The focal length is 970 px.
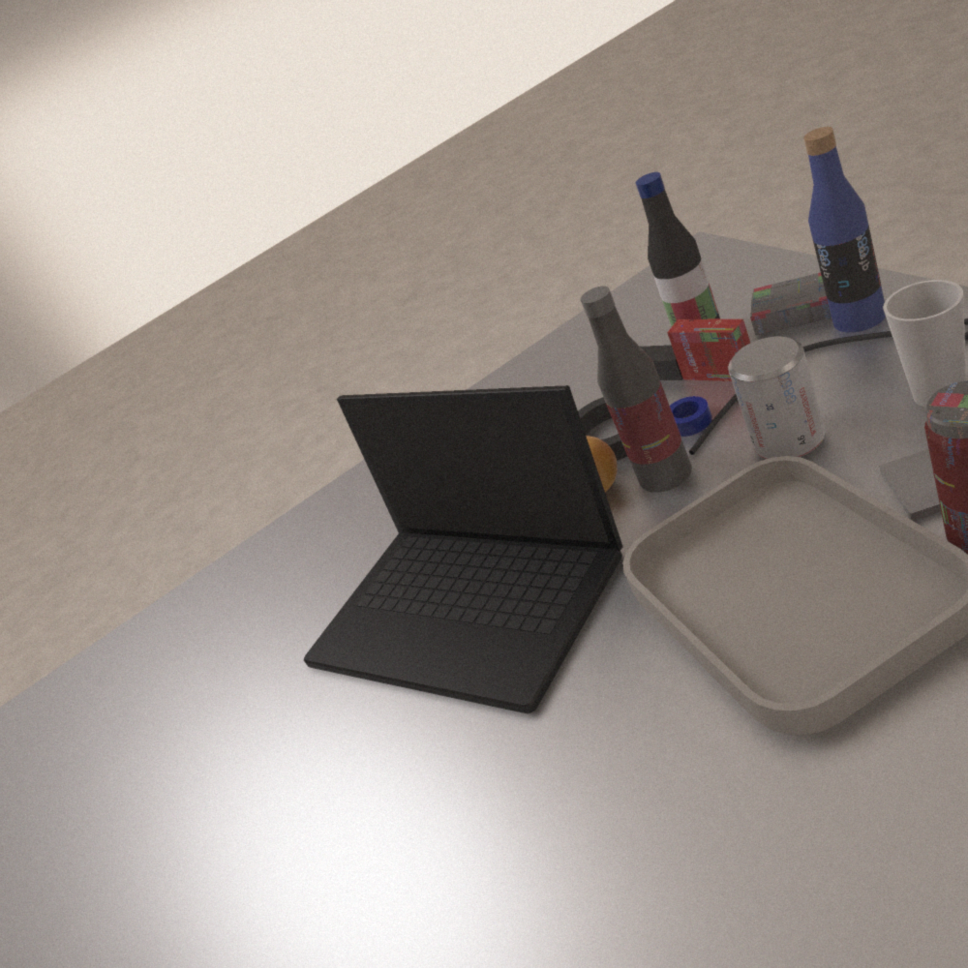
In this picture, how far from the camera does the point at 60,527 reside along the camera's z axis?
3449mm

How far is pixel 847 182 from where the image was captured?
104.6 centimetres

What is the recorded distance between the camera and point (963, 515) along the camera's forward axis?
0.781m

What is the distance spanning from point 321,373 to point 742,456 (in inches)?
106.28

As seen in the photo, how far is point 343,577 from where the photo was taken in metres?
1.167

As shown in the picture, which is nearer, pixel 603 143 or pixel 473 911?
pixel 473 911

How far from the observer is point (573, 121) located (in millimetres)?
4702

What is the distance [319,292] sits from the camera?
4268 mm

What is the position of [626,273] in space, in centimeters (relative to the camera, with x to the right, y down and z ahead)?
(46.6, -68.7, 317.4)

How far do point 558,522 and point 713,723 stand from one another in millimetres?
290

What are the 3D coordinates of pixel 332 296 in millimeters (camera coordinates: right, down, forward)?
(-648, -801, 4162)

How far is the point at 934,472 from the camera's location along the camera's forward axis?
784mm

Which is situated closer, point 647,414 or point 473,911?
point 473,911

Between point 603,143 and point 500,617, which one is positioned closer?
point 500,617

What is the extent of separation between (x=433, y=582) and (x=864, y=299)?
1.908 feet

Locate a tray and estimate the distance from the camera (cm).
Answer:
(801, 591), 85.4 cm

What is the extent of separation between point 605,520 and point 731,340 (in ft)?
0.961

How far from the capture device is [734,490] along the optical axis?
969 millimetres

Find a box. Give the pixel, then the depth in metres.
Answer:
(707,347), 1.138 metres
